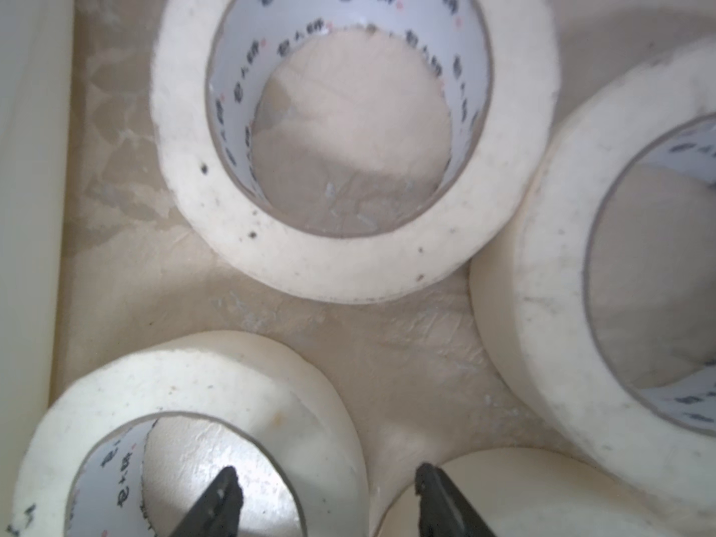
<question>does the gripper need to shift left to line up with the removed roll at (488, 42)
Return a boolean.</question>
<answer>False</answer>
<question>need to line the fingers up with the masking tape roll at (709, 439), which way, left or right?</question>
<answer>The side of the gripper that the masking tape roll at (709, 439) is on is the right.</answer>
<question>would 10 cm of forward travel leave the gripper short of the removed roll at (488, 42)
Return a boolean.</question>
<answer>False</answer>
